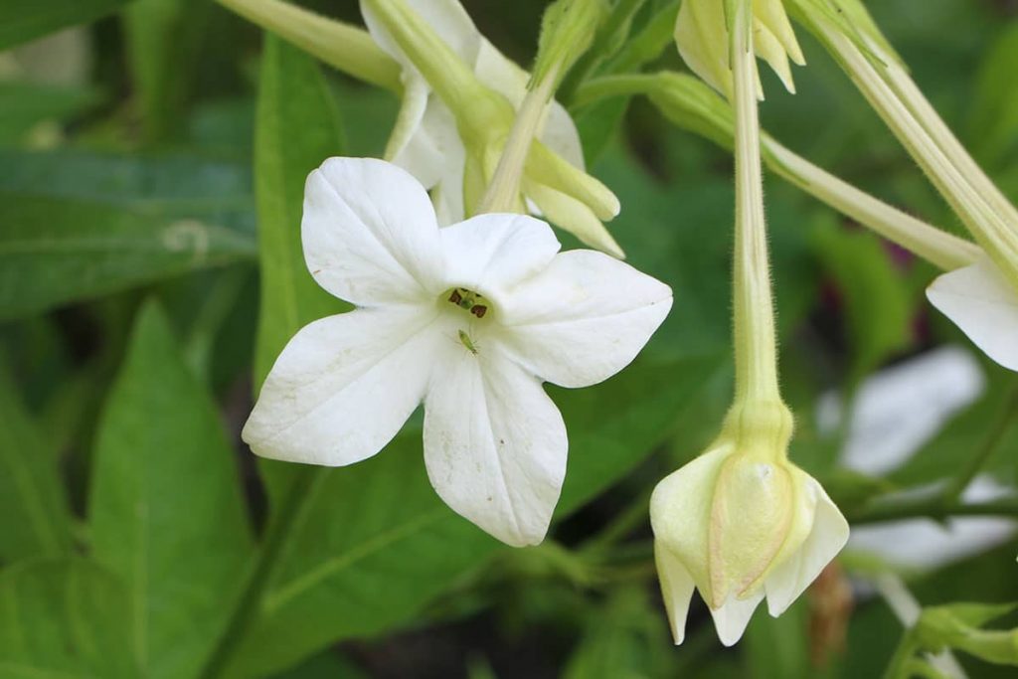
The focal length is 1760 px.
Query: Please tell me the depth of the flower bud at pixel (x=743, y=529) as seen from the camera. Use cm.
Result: About 21.5 cm from the camera.
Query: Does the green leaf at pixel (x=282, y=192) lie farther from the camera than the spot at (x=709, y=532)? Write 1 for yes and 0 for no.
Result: 1
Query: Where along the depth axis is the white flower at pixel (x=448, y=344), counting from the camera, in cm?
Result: That's 22.9 cm.
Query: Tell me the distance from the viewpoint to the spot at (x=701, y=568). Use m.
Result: Approximately 0.215 m.
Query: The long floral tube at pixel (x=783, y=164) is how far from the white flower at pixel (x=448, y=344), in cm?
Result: 5.9 cm or so.
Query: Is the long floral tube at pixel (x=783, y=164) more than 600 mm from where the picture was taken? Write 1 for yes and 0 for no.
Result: 0
